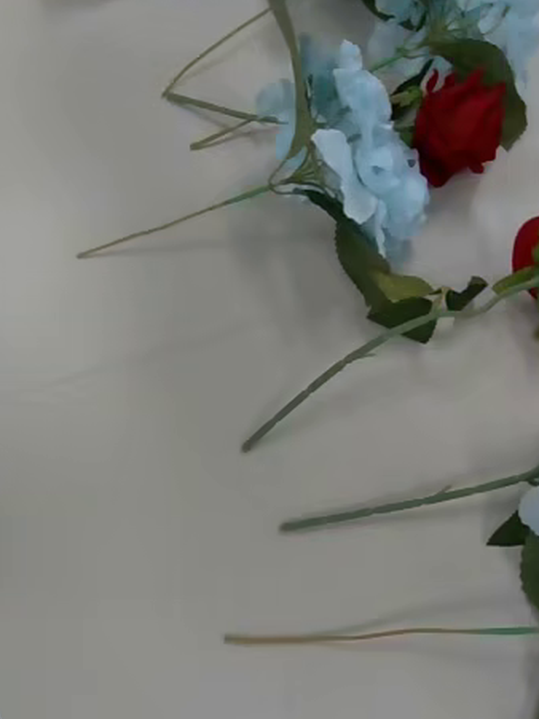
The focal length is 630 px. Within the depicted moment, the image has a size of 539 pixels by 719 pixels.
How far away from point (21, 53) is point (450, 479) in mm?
607

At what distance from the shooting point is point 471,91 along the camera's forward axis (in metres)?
0.468

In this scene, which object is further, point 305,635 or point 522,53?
point 522,53

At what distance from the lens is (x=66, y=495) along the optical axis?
44.9 centimetres

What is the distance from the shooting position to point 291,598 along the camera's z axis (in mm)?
396

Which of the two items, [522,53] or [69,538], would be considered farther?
[522,53]

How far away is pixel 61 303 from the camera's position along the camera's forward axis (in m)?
0.526

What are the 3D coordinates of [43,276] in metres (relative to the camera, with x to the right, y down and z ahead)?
(-0.192, -0.070, 0.541)

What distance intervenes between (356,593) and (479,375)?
0.178 m

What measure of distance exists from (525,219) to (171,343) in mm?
295

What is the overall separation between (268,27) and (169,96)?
4.84 inches

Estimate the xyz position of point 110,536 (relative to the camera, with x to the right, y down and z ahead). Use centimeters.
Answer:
(-11.2, 12.5, 43.1)

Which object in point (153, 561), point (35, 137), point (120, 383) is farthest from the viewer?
point (35, 137)

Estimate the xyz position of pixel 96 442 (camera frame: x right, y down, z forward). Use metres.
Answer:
(-0.129, 0.063, 0.465)

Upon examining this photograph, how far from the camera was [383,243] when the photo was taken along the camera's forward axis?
44.9 cm

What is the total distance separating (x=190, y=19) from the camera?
66.2 cm

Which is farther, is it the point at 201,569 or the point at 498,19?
the point at 498,19

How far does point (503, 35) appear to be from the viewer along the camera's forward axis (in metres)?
0.531

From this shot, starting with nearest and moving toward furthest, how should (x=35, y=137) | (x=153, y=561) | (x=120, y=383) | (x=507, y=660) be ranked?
1. (x=507, y=660)
2. (x=153, y=561)
3. (x=120, y=383)
4. (x=35, y=137)

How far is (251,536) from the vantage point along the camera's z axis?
418 millimetres

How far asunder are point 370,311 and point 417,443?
10.8 centimetres

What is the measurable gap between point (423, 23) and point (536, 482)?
1.369 ft

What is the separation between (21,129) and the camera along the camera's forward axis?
625 millimetres
